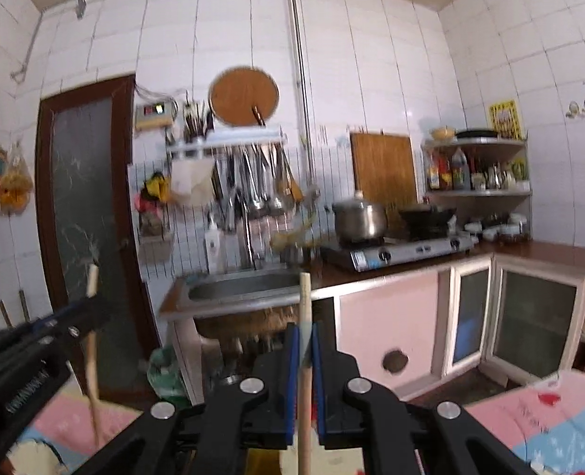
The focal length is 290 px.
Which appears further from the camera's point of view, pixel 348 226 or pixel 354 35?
pixel 354 35

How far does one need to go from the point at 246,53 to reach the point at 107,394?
2165mm

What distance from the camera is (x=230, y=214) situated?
1.371 metres

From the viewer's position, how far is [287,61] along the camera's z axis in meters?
1.446

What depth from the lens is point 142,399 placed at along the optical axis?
1.366 meters

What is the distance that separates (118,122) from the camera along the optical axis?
4.062ft

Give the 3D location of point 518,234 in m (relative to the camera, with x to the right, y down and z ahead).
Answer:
(1.334, -0.041, 1.330)

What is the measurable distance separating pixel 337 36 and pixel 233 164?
1.103 metres

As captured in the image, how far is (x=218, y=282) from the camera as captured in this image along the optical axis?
1205mm

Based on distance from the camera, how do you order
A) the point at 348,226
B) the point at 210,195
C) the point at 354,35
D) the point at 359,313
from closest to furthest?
the point at 359,313
the point at 348,226
the point at 210,195
the point at 354,35

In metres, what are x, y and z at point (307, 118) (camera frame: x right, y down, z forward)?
(0.074, -0.647, 1.476)

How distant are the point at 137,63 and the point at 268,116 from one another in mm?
831

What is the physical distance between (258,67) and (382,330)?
1.479 m

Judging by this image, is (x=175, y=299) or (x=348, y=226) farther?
(x=348, y=226)

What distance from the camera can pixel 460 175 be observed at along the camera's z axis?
1.591 metres

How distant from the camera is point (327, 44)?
59.11 inches

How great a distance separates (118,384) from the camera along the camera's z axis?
133.3cm

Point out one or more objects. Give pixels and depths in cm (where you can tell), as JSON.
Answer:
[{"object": "table", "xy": [584, 439]}, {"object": "pot", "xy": [359, 221], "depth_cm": 119.9}]
